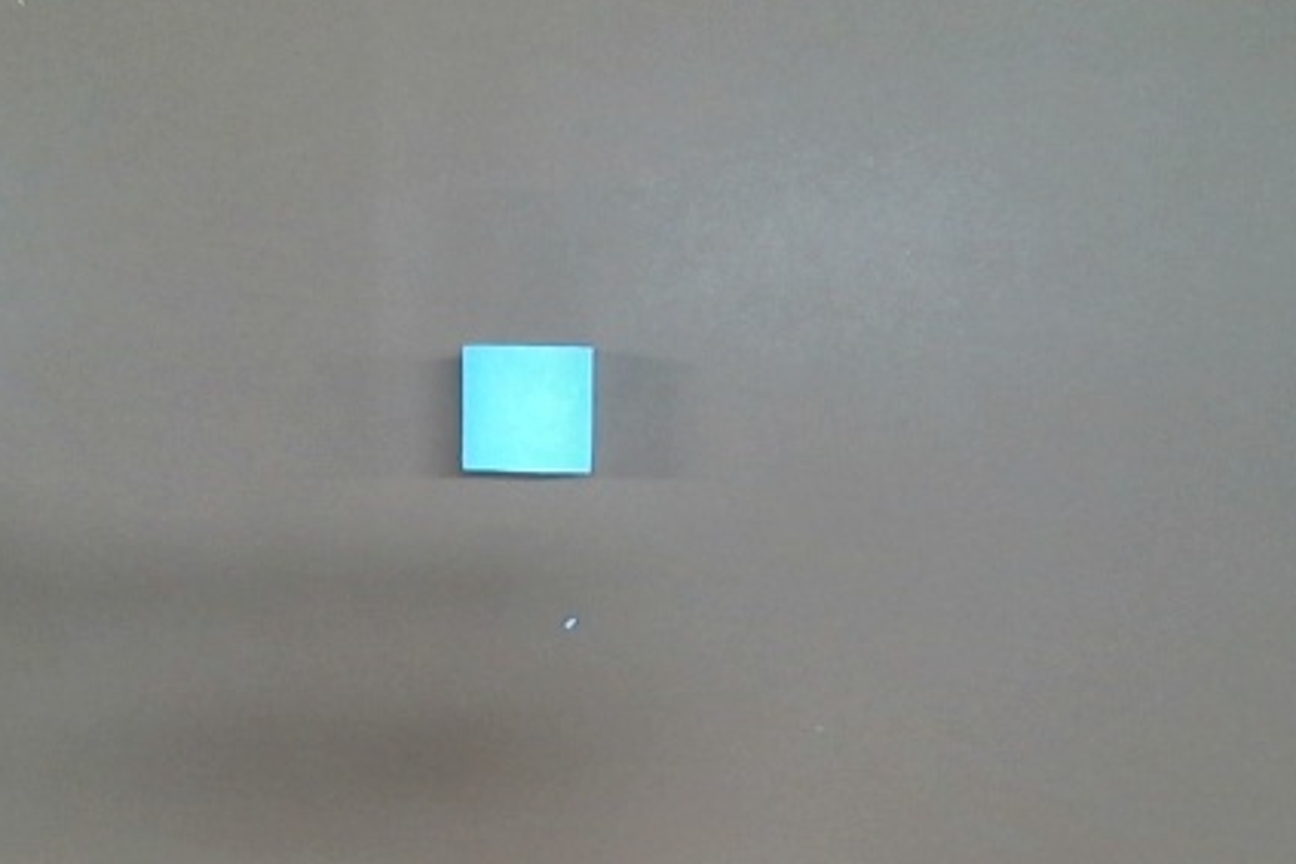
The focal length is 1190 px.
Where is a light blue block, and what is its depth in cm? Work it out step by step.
Pixel: (528, 393)
Opposite edges: (464, 409), (592, 409)
Span in the image = 592 - 464 = 128 px
Physical span ~ 6.0 cm
Distance = focal length * physical span / span in the image = 1190 * 6.0 / 128 = 55.8 cm
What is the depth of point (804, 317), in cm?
60.0
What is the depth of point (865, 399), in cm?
60.8
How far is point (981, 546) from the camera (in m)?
0.620
